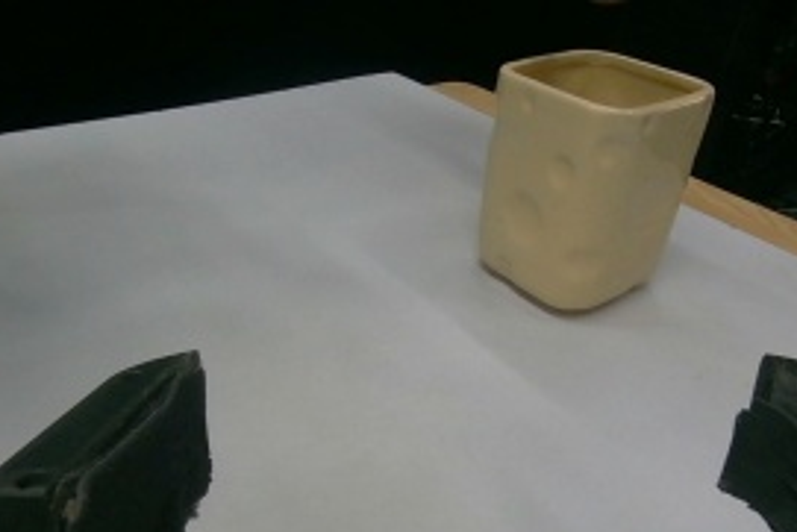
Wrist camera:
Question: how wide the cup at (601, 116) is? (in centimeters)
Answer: About 9.9 cm

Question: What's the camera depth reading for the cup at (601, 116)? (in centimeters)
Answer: About 26.9 cm

